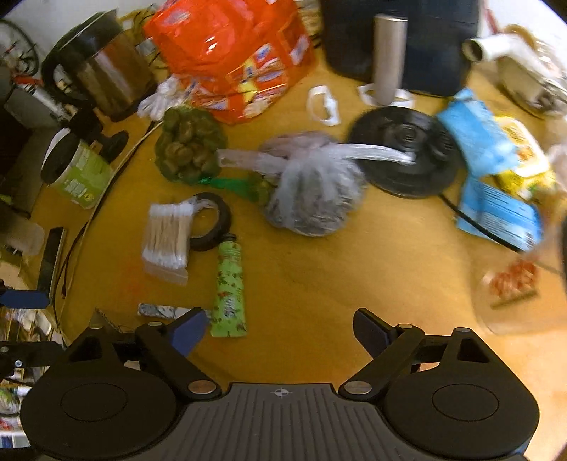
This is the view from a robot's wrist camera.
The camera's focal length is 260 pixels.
camera to point (405, 338) longer than camera to the green tube seen at (230, 284)? no
Quick one: how much further out is point (186, 305) than point (282, 388)? (in centimetres) Round it. Answer in a sentence. My estimate is 24 cm.
Please give distance of point (335, 77) from the green tube seen at (230, 284). (in centimetres) Round it. Answer in a sentence. My estimate is 37 cm.
